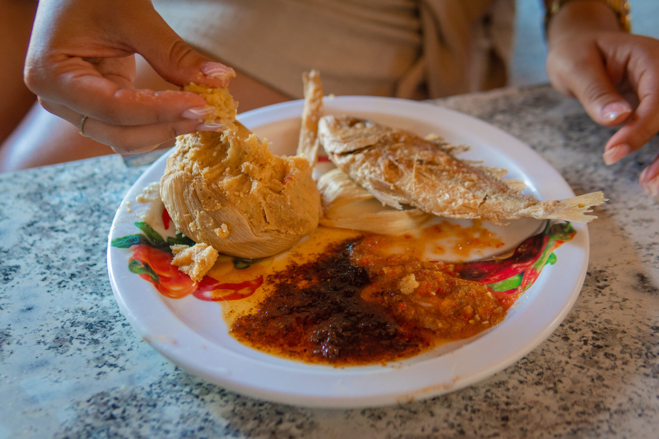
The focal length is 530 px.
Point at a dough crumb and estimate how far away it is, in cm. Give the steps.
Position in the image: (217, 105)
Opposite edges: (193, 82), (236, 128)
Size in pixels = √((236 - 193)² + (128 - 82)²) = 63 px
Physical size ≈ 3.2 cm
Distance from the camera = focal length · physical size / size in pixels = 530 · 3.2 / 63 = 26.9 cm
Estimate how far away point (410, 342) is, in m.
0.26
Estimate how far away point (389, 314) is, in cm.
27.5
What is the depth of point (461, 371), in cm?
22.9
